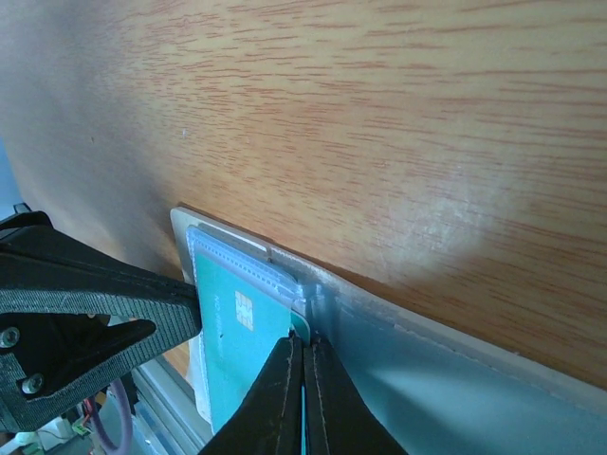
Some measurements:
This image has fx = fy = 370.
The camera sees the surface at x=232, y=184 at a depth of 112 mm.
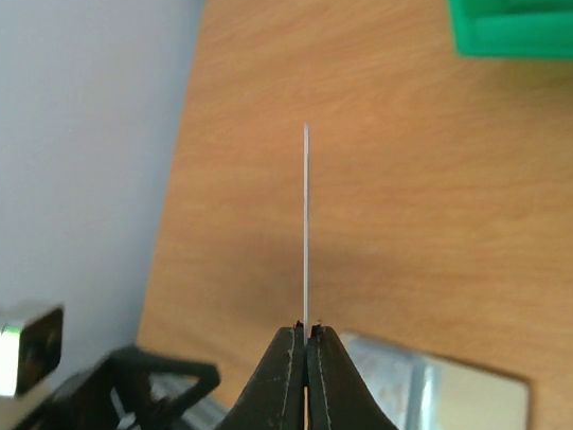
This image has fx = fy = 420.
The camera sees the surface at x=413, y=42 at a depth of 372 mm.
